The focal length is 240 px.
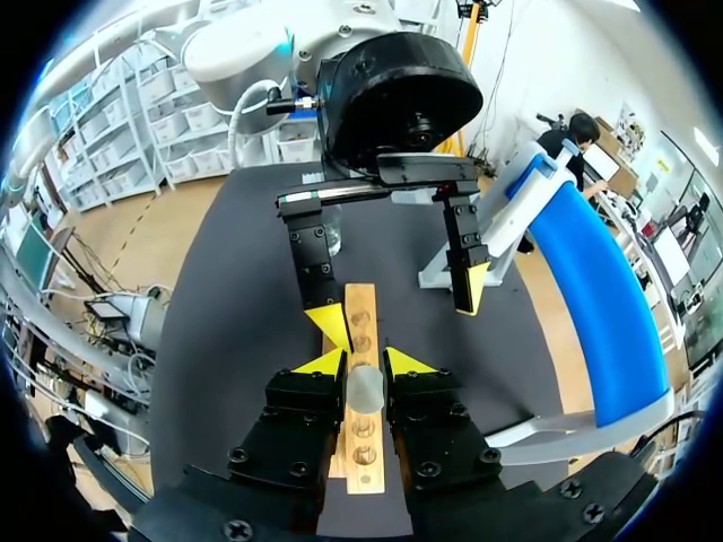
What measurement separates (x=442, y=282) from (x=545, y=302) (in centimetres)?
145.1

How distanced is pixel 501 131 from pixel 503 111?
0.251 meters

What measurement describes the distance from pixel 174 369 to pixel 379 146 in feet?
1.365

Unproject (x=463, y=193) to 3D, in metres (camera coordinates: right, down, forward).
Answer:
(0.066, -0.047, 0.148)

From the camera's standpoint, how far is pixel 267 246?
16.64 inches

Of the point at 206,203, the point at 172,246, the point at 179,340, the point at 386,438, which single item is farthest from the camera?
the point at 206,203

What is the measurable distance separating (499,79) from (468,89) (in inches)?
102.29

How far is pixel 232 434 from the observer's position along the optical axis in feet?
0.734

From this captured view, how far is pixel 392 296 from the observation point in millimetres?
379

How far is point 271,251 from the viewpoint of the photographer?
1.367ft

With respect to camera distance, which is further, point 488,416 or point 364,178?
point 488,416

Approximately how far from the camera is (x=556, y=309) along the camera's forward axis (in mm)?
1254

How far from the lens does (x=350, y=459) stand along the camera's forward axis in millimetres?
168

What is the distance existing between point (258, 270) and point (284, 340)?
14.0 cm

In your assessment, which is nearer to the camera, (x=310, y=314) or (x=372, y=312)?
(x=310, y=314)

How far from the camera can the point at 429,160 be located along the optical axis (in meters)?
0.135

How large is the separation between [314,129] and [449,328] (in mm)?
2032

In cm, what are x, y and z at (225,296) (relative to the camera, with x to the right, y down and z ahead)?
(-23.9, 5.6, 35.2)

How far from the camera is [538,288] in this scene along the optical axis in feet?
4.472

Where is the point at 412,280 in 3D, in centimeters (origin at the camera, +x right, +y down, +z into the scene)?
(7.9, 2.9, 39.9)

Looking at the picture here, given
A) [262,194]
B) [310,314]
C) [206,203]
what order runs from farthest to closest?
[206,203]
[262,194]
[310,314]

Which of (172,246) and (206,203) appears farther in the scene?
(206,203)

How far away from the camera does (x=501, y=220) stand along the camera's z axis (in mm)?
203
